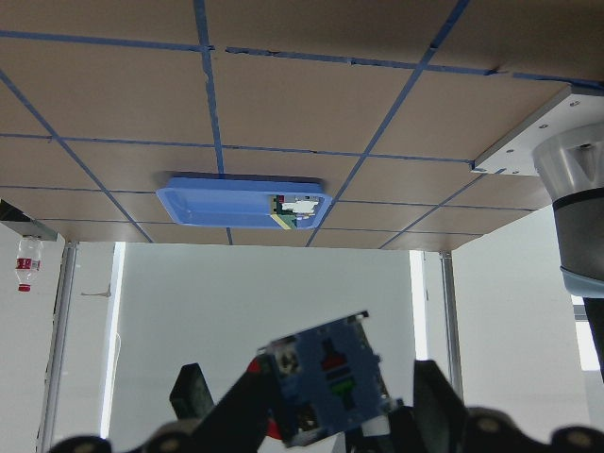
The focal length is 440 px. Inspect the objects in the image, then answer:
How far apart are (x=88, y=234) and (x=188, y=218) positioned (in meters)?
0.403

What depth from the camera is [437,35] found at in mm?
443

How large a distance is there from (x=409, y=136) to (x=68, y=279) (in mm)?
1121

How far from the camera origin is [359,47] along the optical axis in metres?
0.460

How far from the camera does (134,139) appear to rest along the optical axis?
26.12 inches

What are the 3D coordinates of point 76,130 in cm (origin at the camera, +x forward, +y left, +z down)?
(63.5, 33.6, -13.6)

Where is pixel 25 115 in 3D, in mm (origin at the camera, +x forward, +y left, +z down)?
(591, 385, -147)

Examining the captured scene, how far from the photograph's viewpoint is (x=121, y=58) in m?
0.476

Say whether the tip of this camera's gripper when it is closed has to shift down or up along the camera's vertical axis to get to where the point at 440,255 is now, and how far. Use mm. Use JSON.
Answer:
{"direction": "down", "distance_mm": 50}

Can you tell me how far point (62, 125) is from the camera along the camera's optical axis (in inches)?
24.35

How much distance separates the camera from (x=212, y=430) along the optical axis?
109 mm

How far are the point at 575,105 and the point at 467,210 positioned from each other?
1.665ft

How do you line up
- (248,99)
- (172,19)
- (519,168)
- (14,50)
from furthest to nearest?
(519,168) > (248,99) > (14,50) > (172,19)

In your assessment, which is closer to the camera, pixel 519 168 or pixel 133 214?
pixel 519 168

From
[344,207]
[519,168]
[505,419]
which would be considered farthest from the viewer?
[344,207]

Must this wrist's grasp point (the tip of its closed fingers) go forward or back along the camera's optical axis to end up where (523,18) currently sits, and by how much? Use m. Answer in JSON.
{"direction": "forward", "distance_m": 0.260}

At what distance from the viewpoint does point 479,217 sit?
1.099 metres

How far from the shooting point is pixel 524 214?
1.072 m

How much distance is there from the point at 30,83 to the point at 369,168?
51.7 centimetres

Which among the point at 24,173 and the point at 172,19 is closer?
the point at 172,19

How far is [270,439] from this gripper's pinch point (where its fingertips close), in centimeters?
5.7

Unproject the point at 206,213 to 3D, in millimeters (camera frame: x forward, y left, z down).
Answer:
(1036, 240, -24)

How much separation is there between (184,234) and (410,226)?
24.82 inches

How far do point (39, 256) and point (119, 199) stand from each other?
57.6cm

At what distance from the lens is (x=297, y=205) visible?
0.869 m

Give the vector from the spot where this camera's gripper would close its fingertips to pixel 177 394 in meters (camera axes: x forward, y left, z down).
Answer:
(0.037, 0.069, 0.017)

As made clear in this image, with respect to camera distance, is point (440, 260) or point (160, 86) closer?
point (160, 86)
